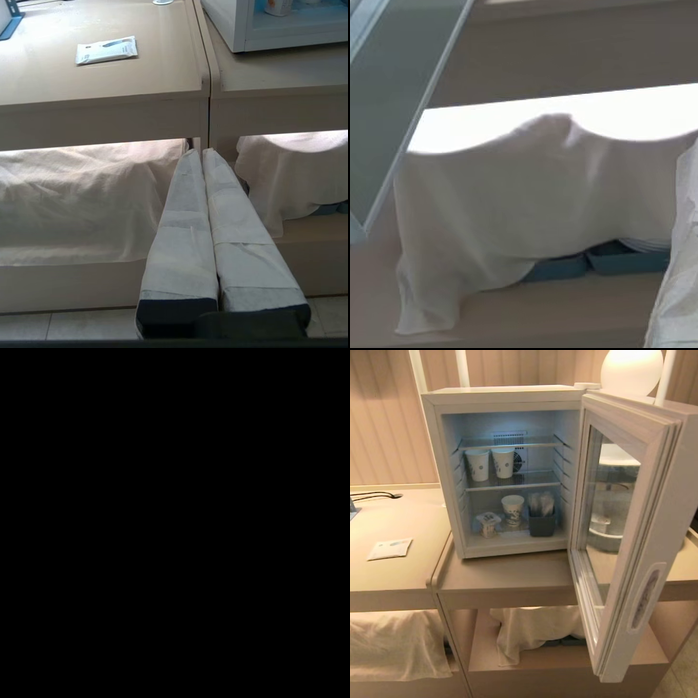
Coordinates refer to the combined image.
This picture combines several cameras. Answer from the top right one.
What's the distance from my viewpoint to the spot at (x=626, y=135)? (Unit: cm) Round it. ~78 cm.
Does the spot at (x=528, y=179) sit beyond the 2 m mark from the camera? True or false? False.
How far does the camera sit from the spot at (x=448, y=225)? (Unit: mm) ~914 mm.
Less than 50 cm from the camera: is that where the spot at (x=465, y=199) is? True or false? False.
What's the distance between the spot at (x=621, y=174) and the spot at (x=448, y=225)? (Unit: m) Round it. ~0.24 m.
